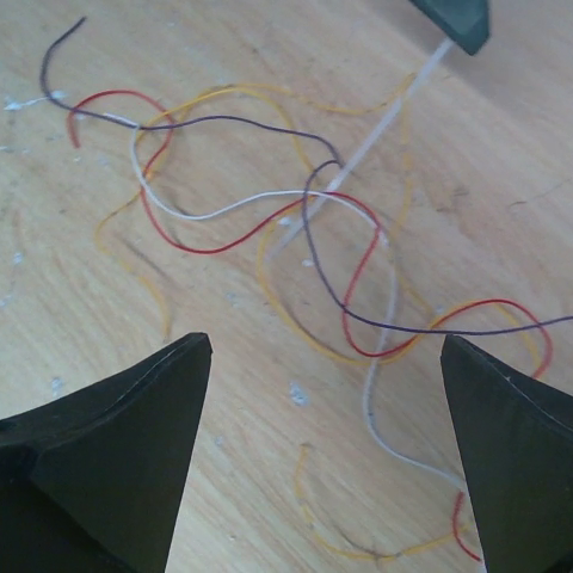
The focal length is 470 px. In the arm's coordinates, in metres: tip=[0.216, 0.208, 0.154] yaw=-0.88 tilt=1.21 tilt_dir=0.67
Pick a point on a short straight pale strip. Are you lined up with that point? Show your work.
Short straight pale strip: pixel (430, 65)
Where the gripper would land if it went straight down: (313, 397)
Error right in the image ≈ 0.087 m
Error up in the image ≈ 0.259 m
Image right, in the arm's axes = (cos(yaw), sin(yaw)) = (cos(-0.88), sin(-0.88)) = (0.637, -0.771)
Image up, in the arm's axes = (-sin(yaw), cos(yaw)) = (0.771, 0.637)
Move = error right × image right + error up × image up = 0.087 × (0.637, -0.771) + 0.259 × (0.771, 0.637) = (0.255, 0.098) m
New position = tip + move = (0.216, 0.208) + (0.255, 0.098) = (0.471, 0.306) m
Length of the move = √(0.255² + 0.098²) = 0.273 m
Lined up (within 0.02 m)? 0.273 ≥ 0.02, so no
